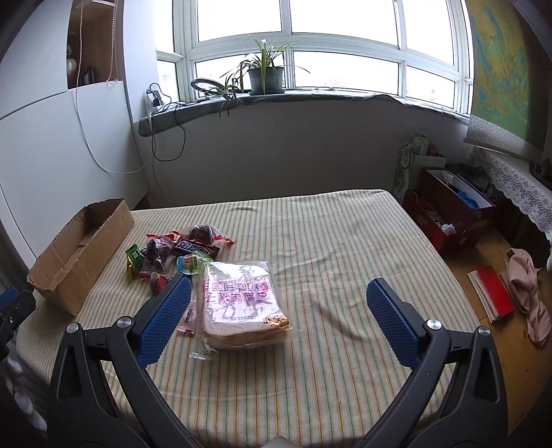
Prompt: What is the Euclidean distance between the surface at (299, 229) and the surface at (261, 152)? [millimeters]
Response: 494 millimeters.

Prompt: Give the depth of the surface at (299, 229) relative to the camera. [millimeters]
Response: 351 millimeters.

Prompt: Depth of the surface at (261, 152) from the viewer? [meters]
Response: 0.760 meters.

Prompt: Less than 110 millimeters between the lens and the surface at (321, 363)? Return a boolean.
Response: False

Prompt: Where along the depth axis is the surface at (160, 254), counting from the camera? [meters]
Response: 0.276 meters.

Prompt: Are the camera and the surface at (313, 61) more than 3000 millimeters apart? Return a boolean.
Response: False

